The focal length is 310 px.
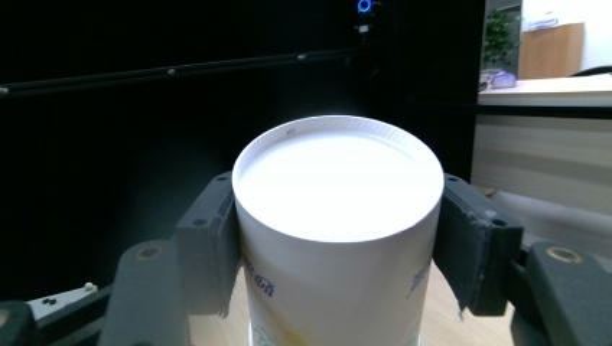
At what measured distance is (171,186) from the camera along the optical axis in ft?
3.744

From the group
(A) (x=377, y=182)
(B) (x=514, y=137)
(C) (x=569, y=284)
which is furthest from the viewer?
(B) (x=514, y=137)

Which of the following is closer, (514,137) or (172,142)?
(172,142)

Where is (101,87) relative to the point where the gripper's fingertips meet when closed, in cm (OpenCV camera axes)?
(-67.1, -28.4, 90.0)

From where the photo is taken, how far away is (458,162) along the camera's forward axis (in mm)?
1351

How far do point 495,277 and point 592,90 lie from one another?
1479 mm

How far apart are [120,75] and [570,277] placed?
123.2 cm

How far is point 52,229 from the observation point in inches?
39.70

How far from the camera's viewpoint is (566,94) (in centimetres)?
116.9

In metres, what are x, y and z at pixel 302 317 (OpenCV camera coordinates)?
(-0.001, 0.035, 0.076)

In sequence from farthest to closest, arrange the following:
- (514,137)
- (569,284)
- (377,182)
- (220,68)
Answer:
(514,137) > (220,68) > (377,182) > (569,284)

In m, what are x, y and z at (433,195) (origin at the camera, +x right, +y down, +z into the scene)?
(0.031, 0.006, 0.077)

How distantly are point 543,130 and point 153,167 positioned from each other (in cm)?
156.3

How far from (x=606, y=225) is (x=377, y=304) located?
2.087 metres

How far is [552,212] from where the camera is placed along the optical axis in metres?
1.729

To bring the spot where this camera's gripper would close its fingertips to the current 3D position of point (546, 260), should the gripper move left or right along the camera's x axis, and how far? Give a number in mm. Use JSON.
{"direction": "right", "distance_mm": 40}

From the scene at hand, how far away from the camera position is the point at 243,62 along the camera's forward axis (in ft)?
3.889

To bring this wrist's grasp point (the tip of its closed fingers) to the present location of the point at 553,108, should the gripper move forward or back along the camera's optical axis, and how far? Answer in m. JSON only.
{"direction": "forward", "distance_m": 0.850}

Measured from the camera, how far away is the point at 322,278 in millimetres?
70

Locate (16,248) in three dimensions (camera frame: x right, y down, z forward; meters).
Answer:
(-0.908, 0.240, 0.980)

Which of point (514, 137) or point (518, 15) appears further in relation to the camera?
point (518, 15)

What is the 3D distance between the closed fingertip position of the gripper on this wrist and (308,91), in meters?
1.259

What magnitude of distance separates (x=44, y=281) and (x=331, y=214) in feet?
4.382

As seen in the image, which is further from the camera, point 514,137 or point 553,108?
point 514,137

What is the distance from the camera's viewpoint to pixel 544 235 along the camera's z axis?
1559mm

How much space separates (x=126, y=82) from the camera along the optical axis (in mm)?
1038

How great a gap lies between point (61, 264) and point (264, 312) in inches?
50.17
